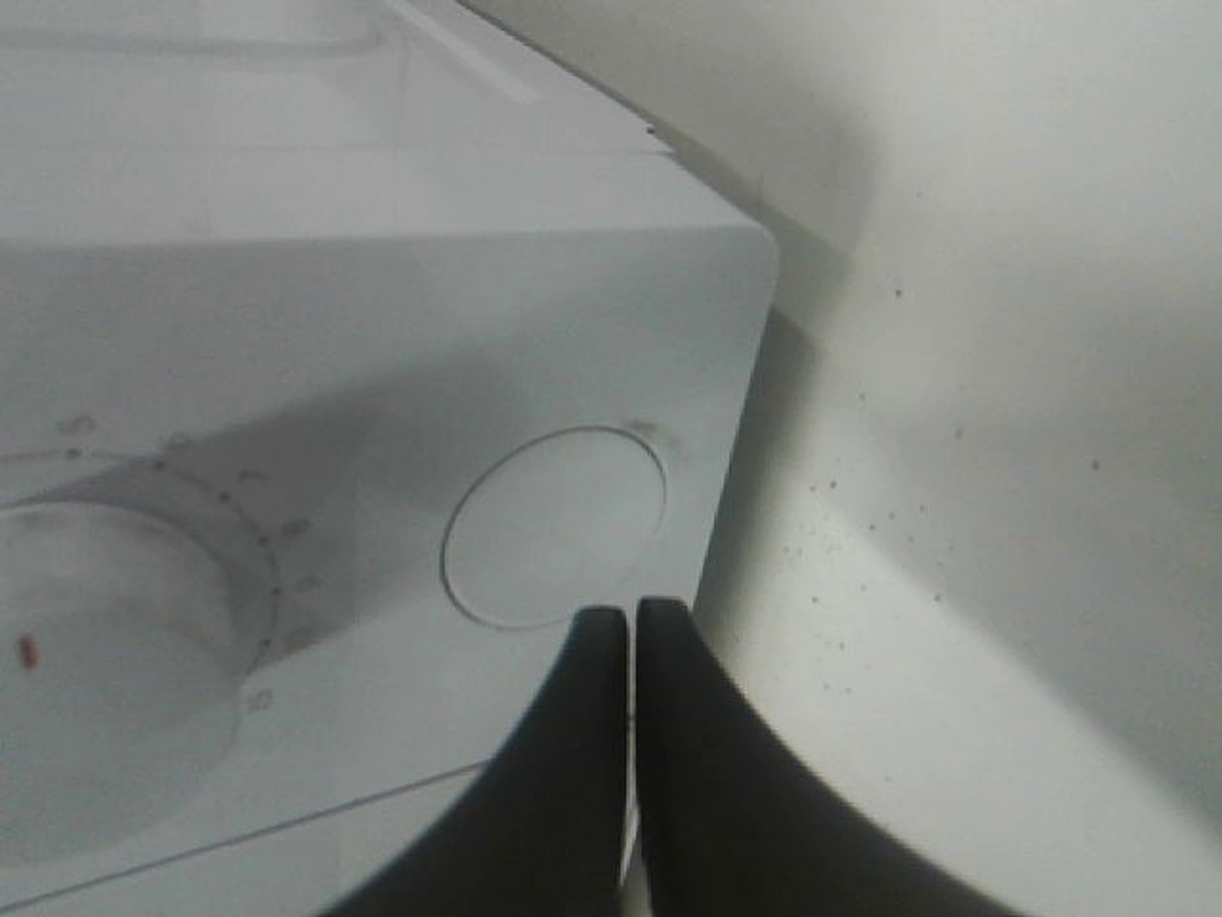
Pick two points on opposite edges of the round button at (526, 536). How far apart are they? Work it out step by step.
True size ≈ 3.5 cm
Opposite edges: (441, 567), (668, 486)
Apparent size = sqrt((668 - 441)^2 + (567 - 486)^2) = 241 px
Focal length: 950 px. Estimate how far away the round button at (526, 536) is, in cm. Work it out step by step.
Distance = focal length * true size / apparent size = 950 * 3.5 / 241 = 13.8 cm
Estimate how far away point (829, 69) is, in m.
0.14
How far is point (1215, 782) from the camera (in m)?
0.10
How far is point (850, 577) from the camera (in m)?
0.15
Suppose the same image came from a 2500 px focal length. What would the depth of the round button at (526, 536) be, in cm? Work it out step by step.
Distance = focal length * true size / apparent size = 2500 * 3.5 / 241 = 36.3 cm
